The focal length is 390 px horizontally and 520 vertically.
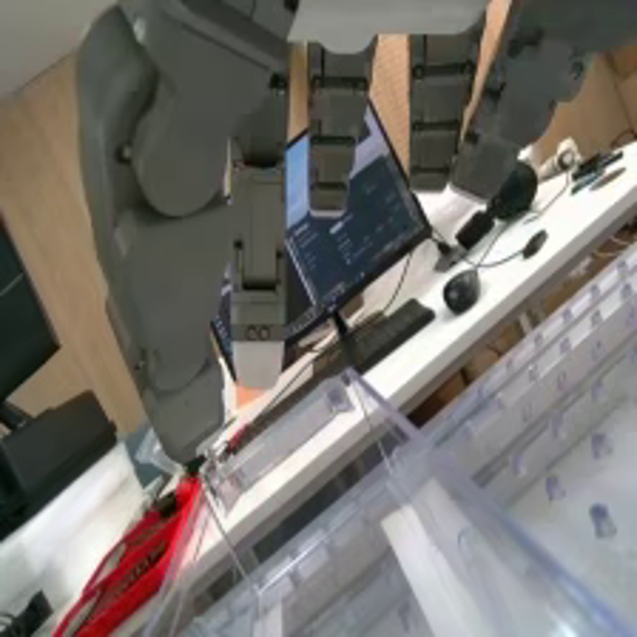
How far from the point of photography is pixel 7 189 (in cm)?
245.3

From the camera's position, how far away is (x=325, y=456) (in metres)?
0.235

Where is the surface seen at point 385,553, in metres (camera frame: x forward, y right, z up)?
(0.200, 0.032, -0.092)

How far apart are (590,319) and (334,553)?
195mm

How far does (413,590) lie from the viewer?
0.165 metres

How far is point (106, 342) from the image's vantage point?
2529 mm

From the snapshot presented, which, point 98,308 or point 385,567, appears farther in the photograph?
point 98,308

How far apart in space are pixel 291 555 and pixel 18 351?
0.959 m

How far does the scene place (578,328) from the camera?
0.820 ft

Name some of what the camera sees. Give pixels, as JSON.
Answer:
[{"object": "clear container", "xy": [291, 427]}]

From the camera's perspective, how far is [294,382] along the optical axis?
100.2 centimetres

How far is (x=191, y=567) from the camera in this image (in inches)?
8.00

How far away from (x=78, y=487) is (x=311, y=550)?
904mm

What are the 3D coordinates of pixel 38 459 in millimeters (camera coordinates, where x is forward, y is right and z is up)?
(855, -630, -237)

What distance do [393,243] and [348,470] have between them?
2.413 ft

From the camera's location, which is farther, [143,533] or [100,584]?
[143,533]

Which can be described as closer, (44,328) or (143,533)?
(143,533)

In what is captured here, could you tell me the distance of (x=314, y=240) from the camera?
0.943 meters
